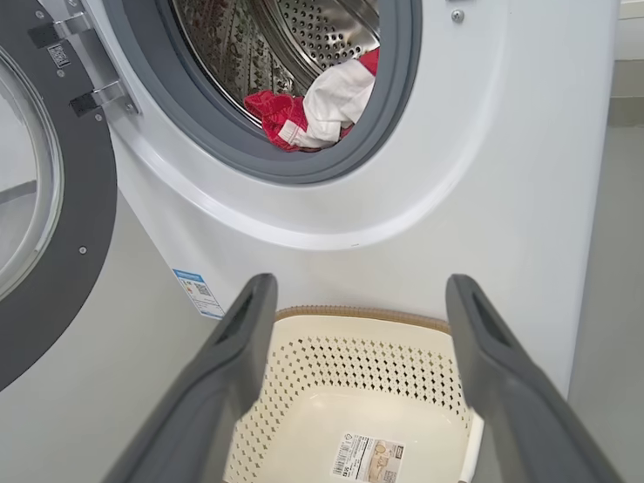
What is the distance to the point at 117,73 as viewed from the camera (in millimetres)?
499

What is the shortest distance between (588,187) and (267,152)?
13.02 inches

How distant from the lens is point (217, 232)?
1.878ft

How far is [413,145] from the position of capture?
1.222ft

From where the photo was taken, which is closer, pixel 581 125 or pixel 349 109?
pixel 581 125

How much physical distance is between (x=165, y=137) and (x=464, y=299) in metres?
0.51

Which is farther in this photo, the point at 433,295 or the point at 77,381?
the point at 77,381

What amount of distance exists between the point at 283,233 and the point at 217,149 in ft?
0.40

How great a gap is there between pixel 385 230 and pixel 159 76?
30.1 centimetres

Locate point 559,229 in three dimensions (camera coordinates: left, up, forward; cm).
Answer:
(-19.2, 1.0, 33.2)

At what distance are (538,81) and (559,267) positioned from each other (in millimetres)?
161

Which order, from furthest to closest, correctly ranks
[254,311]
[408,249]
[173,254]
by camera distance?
[173,254] → [408,249] → [254,311]

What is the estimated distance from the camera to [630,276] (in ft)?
1.96

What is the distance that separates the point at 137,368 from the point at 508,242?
0.65 m

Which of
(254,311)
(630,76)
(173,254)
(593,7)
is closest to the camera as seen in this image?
(254,311)

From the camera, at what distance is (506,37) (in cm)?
27.9

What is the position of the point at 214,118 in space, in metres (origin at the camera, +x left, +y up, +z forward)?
(0.126, 0.146, 0.513)

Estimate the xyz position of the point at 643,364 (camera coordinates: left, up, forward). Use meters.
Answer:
(-0.390, -0.150, 0.485)

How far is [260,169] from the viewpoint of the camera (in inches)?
18.90

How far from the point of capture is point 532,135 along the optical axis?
299 mm

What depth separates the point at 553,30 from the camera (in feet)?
0.84

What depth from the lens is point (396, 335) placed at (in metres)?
0.50
